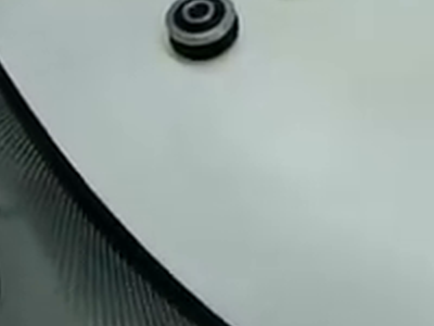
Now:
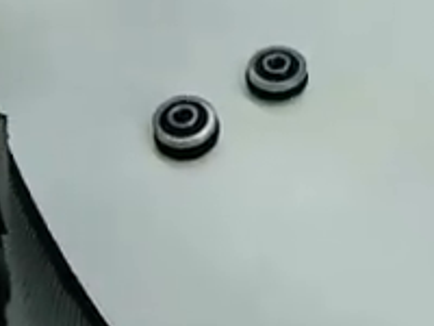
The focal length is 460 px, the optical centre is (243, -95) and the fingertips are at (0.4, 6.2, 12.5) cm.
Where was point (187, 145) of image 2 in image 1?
[206, 41]
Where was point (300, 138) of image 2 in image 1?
[319, 25]
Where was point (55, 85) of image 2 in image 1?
[54, 18]
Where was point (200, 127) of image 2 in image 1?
[218, 20]
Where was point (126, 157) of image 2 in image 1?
[143, 64]
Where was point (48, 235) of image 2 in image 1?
[66, 165]
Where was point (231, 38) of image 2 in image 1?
out of view
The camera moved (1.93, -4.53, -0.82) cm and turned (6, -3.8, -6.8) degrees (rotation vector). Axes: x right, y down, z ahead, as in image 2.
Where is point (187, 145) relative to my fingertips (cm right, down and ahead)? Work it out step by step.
Match in image 1: (206, 41)
Lens distortion: too large to triangulate
Depth ≈ 25.1 cm
Right of the camera ≈ -3.4 cm
Down from the camera ≈ 14.6 cm
Offset = (right, down, depth) − fingertips = (-3.4, 14.6, 25.1) − (0.4, 6.2, 12.5) = (-3.8, 8.4, 12.6) cm
Between the fingers? no
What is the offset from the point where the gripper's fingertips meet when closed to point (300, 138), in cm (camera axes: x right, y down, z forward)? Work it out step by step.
Match in image 1: (319, 25)
Lens distortion: too large to triangulate
Depth ≈ 26.8 cm
Right of the camera ≈ 3.6 cm
Down from the camera ≈ 15.0 cm
Offset = (right, down, depth) − fingertips = (3.6, 15.0, 26.8) − (0.4, 6.2, 12.5) = (3.2, 8.8, 14.3) cm
Between the fingers? no
